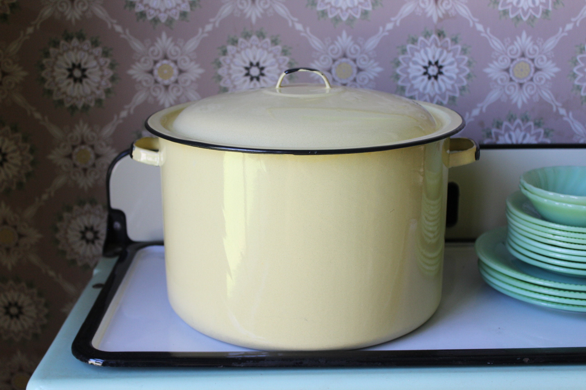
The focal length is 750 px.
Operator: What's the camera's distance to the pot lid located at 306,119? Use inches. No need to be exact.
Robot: 34 in
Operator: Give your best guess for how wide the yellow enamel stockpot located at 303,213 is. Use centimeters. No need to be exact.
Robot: 33 cm
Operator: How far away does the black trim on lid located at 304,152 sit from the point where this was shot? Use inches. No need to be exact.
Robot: 32 in
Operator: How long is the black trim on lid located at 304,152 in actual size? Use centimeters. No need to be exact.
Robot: 34 cm
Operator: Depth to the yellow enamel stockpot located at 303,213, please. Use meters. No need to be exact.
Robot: 0.84 m
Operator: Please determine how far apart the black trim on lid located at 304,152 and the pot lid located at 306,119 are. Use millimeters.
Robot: 74 mm
